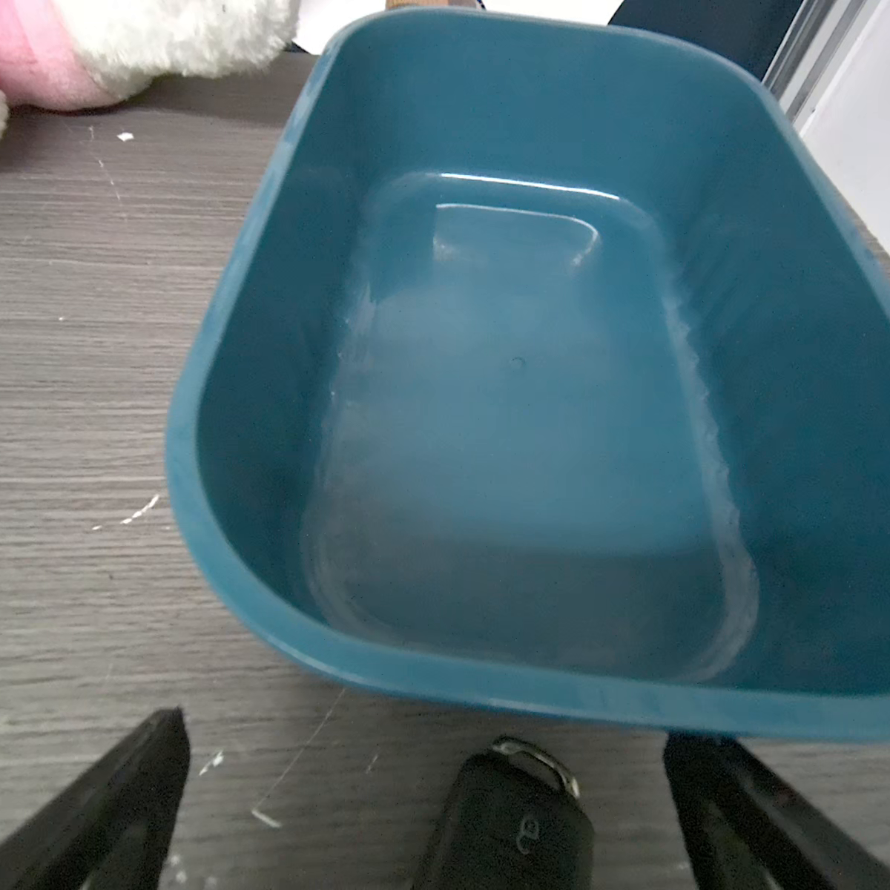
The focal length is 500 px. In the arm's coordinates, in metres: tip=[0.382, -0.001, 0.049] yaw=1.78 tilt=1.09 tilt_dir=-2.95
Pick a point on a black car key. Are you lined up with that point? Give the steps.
Black car key: pixel (515, 829)
Going straight down, the gripper lands at: (439, 758)
Offset right in the image ≈ 0.017 m
Offset up in the image ≈ -0.014 m
Image right, in the arm's axes = (cos(yaw), sin(yaw)) = (cos(1.78), sin(1.78)) = (-0.208, 0.978)
Image up, in the arm's axes = (-sin(yaw), cos(yaw)) = (-0.978, -0.208)
Move = offset right × image right + offset up × image up = 0.017 × (-0.208, 0.978) + (-0.014) × (-0.978, -0.208) = (0.010, 0.020) m
Goal = tip + move = (0.382, -0.001) + (0.010, 0.020) = (0.392, 0.019) m
Distance to move = √(0.010² + 0.020²) = 0.022 m
Lined up (within 0.02 m)? 0.022 ≥ 0.02, so no
